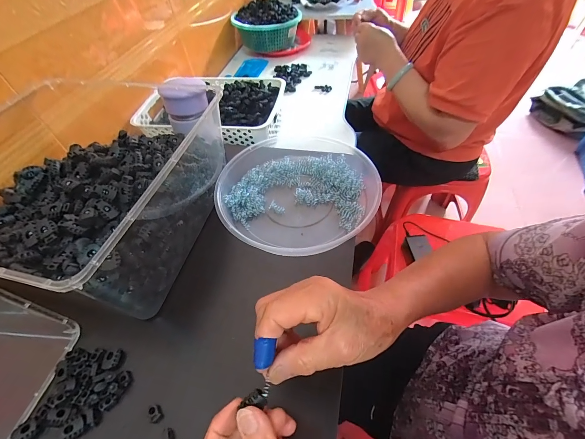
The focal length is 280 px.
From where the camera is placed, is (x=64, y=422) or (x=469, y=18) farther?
(x=469, y=18)

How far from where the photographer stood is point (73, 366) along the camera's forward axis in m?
0.295

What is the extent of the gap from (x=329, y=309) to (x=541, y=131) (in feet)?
7.267

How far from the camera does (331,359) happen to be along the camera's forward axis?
0.200 metres

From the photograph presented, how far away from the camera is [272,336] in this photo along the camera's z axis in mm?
200

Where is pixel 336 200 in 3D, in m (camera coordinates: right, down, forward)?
(0.066, -0.029, 0.416)

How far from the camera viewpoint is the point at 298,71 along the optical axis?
90.3 cm

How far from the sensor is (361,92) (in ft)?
6.558

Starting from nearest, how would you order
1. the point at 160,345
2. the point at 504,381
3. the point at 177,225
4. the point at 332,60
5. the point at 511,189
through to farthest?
the point at 504,381 < the point at 177,225 < the point at 160,345 < the point at 332,60 < the point at 511,189

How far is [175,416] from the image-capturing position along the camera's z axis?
351 millimetres

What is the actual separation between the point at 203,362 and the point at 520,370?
38.2cm

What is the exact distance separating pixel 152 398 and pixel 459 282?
0.392 metres

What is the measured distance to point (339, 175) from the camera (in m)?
0.438

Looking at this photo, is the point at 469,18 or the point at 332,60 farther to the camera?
the point at 332,60

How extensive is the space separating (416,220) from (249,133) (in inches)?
18.94

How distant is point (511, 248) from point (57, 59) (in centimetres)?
68.5

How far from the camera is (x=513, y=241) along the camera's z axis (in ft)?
0.934

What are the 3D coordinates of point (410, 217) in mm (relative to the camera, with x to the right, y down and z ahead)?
(317, -6, 740)

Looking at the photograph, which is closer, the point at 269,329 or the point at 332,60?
the point at 269,329

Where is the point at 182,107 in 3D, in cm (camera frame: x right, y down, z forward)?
(-17.2, -17.4, 42.9)

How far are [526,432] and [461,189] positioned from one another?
82.0 cm

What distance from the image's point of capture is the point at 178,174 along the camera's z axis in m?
0.316

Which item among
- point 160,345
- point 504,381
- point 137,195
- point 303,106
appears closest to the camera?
point 504,381
